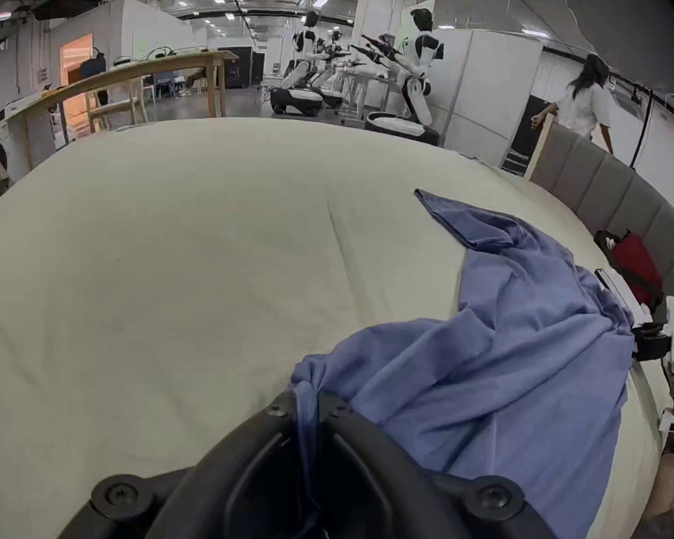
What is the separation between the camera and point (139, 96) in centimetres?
164.5

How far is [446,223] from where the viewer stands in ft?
1.210

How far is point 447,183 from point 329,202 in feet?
1.177

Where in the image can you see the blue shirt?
(505,356)

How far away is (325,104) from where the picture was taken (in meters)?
3.876

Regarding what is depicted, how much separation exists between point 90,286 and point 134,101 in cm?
280.4

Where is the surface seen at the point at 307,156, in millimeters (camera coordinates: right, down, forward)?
(-55, -230, 484)

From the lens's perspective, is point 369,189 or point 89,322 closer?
point 89,322

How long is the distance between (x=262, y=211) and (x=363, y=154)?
36.6 centimetres

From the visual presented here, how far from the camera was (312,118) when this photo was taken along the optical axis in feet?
10.334

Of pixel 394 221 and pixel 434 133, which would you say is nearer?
pixel 394 221

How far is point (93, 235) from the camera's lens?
21.6 centimetres

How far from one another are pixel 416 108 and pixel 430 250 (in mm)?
2416

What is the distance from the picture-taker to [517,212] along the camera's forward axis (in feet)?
1.833

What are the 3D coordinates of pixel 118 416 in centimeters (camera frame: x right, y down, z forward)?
(-13.8, 9.5, 10.2)

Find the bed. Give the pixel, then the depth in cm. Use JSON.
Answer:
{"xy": [157, 287], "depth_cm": 18.6}

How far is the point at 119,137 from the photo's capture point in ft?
1.771

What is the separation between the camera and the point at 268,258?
239mm

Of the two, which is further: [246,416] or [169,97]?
[169,97]
